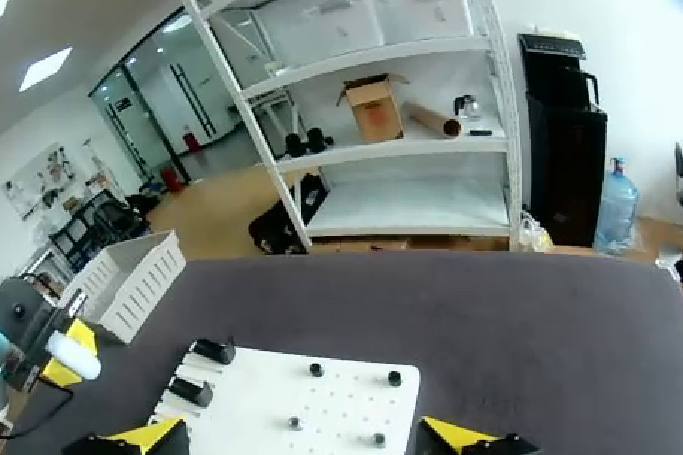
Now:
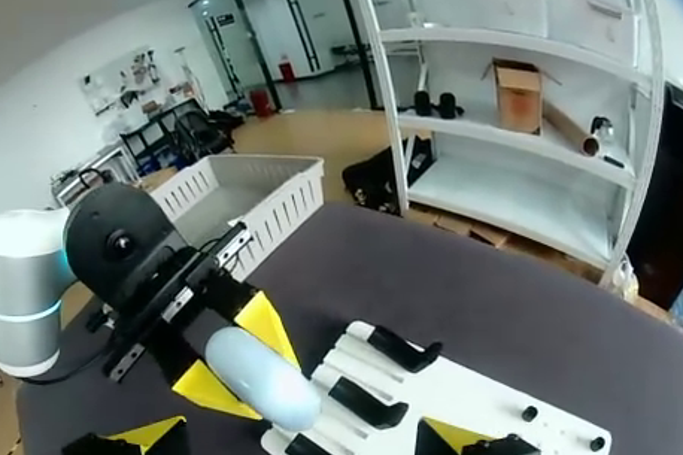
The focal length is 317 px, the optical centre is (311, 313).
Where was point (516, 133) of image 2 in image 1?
[384, 143]
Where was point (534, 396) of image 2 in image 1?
[329, 356]
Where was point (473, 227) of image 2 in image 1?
[373, 242]
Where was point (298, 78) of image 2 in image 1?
[202, 146]
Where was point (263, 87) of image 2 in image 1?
[169, 163]
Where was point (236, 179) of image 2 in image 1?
[131, 261]
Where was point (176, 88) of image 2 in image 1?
[91, 180]
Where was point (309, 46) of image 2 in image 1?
[202, 114]
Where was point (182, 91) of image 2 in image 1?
[97, 182]
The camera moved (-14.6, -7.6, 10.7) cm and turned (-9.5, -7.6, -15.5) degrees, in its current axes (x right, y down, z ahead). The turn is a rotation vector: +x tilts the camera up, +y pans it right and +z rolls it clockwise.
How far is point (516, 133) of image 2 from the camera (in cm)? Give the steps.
In image 1: (384, 143)
Lens distortion: too large to triangulate
Estimated depth ≈ 88.3 cm
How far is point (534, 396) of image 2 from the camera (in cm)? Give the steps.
In image 1: (329, 356)
Lens distortion: too large to triangulate
Estimated depth ≈ 22.9 cm
